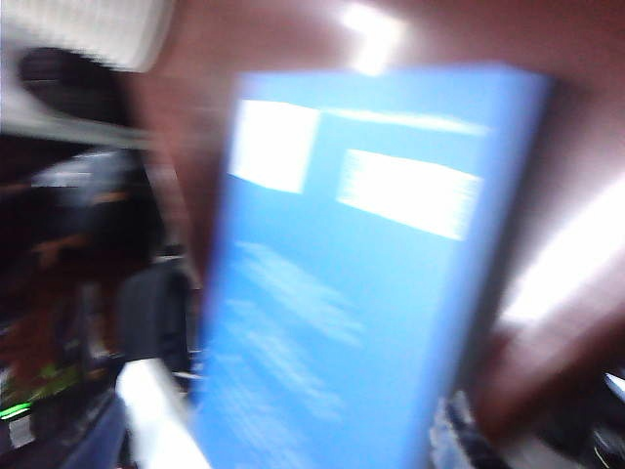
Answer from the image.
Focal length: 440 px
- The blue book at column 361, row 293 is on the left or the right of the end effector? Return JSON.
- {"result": "right"}
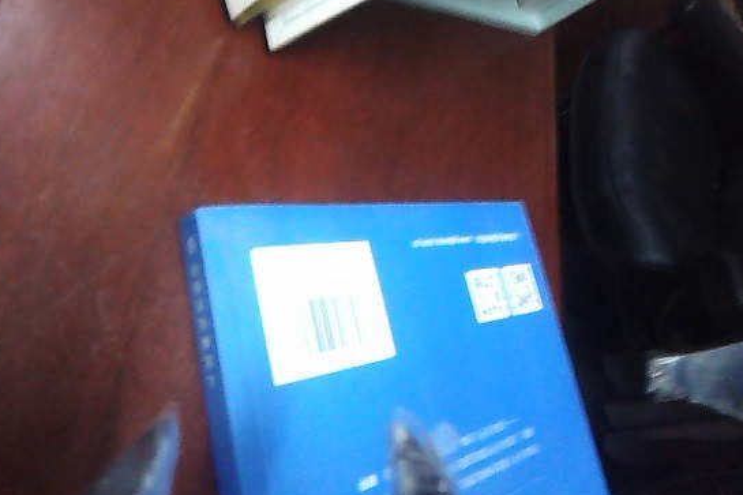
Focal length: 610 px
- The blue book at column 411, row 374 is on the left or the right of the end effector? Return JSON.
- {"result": "right"}
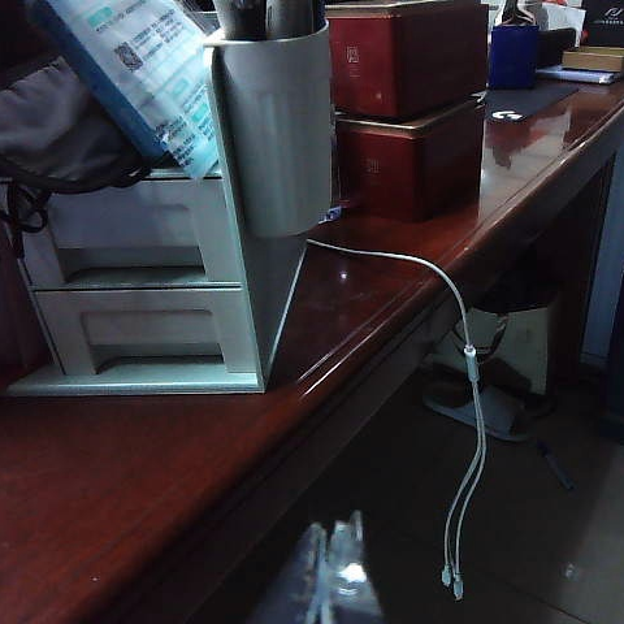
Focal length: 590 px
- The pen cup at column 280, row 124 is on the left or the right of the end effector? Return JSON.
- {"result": "left"}
